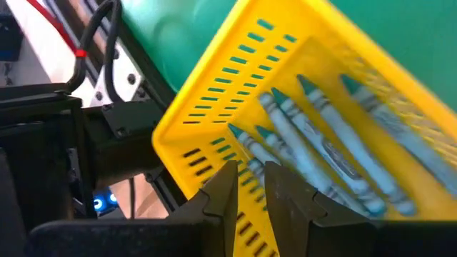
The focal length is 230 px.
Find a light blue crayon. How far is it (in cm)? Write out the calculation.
Position in the image: (402, 202)
Edges: (298, 75), (412, 215)
Span in pixels = √((412 − 298)² + (215 − 75)²) = 181 px
Actual span ≈ 9.6 cm
Distance = focal length × actual span ÷ span in pixels = 230 × 9.6 ÷ 181 = 12.2 cm
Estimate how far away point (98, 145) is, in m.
0.141
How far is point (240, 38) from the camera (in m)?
0.102
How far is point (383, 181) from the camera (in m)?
0.120
